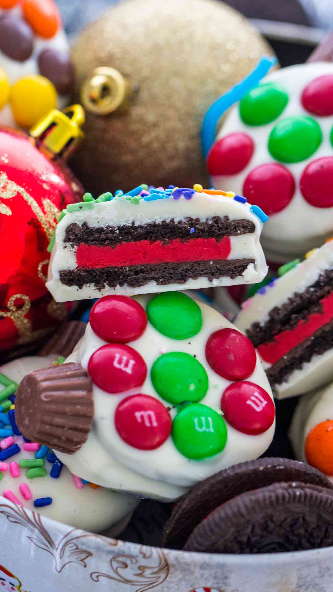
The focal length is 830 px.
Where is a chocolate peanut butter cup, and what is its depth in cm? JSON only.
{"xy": [55, 407], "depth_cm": 17.9}
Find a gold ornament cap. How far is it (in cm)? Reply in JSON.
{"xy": [108, 91], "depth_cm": 24.6}
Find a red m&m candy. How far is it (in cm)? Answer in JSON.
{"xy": [116, 368], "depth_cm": 18.5}
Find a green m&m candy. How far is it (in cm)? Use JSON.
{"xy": [179, 377], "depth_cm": 18.8}
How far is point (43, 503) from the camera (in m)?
0.188
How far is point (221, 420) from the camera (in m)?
0.188
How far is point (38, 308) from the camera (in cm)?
21.5
